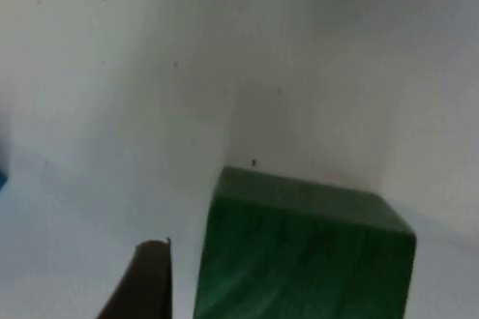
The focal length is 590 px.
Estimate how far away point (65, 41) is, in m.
0.199
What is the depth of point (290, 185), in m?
0.179
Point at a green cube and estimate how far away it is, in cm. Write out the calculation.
Position in the image: (308, 261)
Opposite edges: (203, 251), (408, 284)
Size in the image = sqrt((408 - 203)^2 + (284 - 251)^2) = 208 px
True size ≈ 4.9 cm
Depth = focal length * true size / size in the image = 590 * 4.9 / 208 = 13.9 cm
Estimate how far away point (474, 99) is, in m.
0.180
